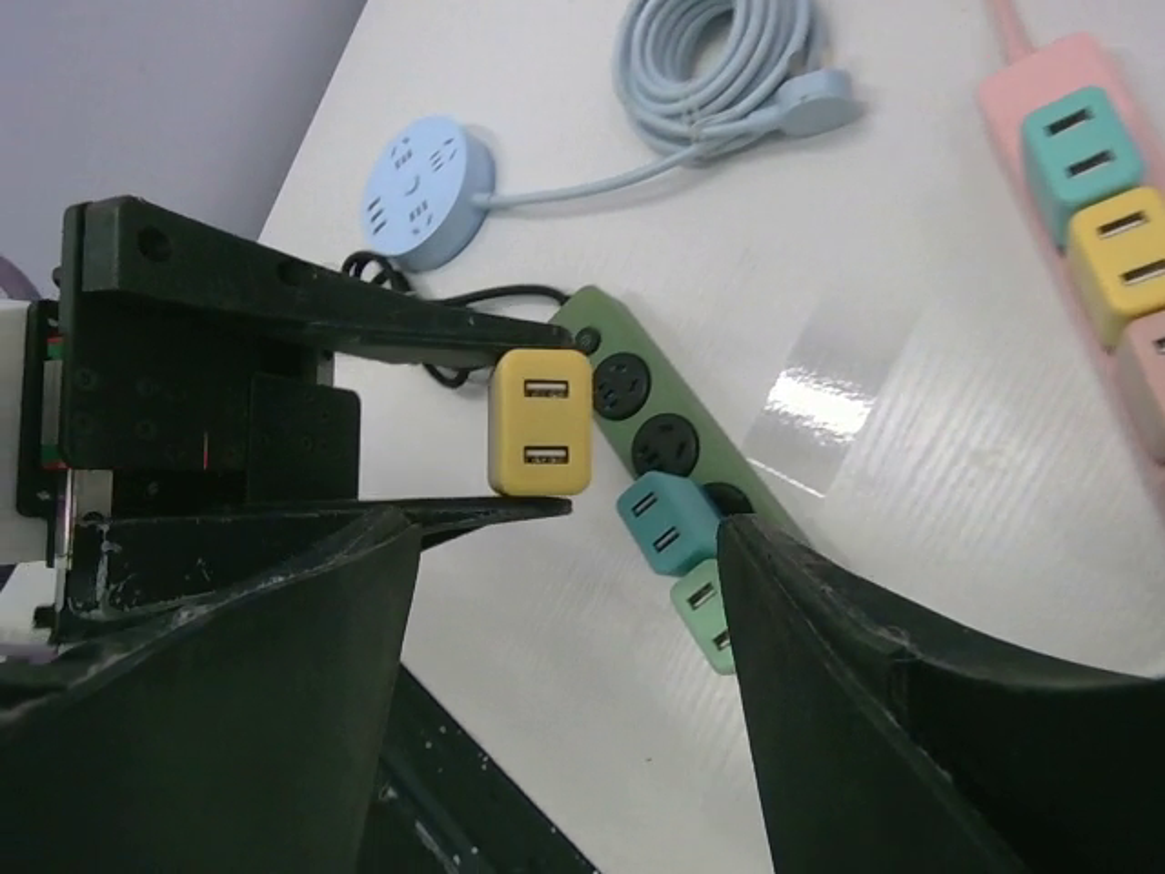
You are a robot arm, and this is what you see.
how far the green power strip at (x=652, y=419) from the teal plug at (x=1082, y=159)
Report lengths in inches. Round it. Roughly 8 inches.
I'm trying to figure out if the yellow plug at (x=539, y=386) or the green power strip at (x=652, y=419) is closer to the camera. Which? That's the yellow plug.
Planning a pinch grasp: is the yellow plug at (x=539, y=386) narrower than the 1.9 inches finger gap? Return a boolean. true
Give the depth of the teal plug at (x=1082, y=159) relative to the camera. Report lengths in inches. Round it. Estimated at 9 inches.
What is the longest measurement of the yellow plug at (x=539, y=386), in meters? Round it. 0.04 meters or so.
